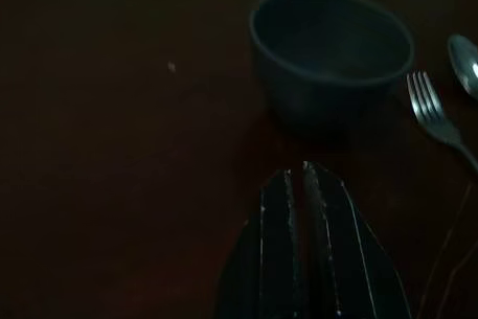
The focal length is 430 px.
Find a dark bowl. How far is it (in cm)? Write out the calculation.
Position in the image: (329, 51)
Edge pixels: (267, 99), (372, 3)
Apparent span = sqrt((372 - 267)^2 + (99 - 3)^2) = 142 px
Real span: about 9.8 cm
Distance = focal length * real span / apparent span = 430 * 9.8 / 142 = 29.7 cm
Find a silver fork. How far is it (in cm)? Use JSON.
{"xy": [425, 101], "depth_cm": 33.6}
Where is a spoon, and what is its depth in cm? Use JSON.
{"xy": [476, 72], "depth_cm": 35.3}
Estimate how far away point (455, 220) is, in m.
0.262
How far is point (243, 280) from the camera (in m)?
0.072
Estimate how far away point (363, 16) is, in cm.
29.2
